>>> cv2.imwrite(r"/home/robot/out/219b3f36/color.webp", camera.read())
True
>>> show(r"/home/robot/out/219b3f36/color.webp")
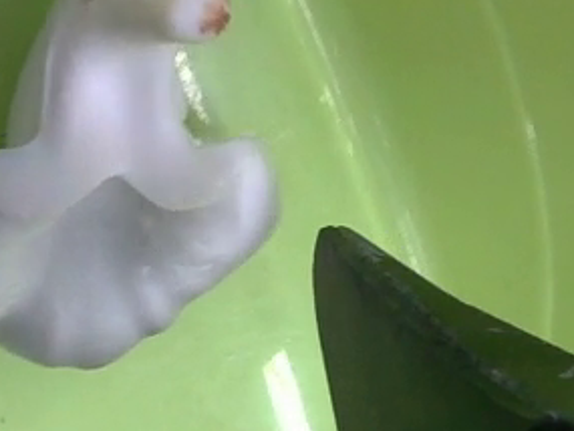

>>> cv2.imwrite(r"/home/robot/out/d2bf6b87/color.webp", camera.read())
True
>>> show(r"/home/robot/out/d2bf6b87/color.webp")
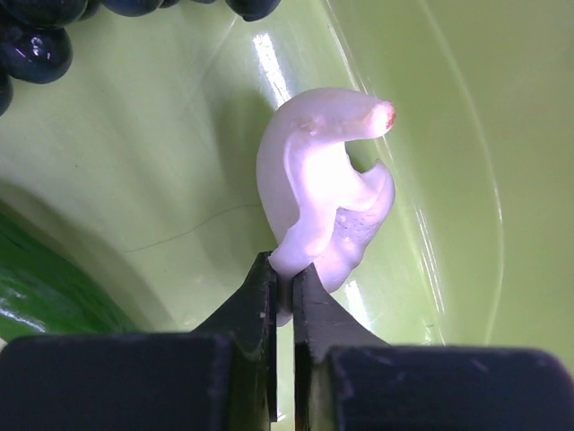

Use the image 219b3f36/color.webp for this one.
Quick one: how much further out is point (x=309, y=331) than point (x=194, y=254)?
8.0 centimetres
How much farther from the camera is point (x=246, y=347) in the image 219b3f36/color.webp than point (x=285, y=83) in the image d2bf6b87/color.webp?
7.4 centimetres
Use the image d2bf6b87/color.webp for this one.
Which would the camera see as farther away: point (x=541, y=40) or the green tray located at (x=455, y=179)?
the green tray located at (x=455, y=179)
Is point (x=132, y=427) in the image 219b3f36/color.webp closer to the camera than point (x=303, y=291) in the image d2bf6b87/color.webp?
no
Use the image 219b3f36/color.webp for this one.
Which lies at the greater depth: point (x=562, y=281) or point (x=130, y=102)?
point (x=562, y=281)
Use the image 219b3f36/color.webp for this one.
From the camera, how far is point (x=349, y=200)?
22.4 centimetres
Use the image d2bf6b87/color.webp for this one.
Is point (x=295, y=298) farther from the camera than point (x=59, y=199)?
no
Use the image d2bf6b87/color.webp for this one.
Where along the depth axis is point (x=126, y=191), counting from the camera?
13.9 centimetres
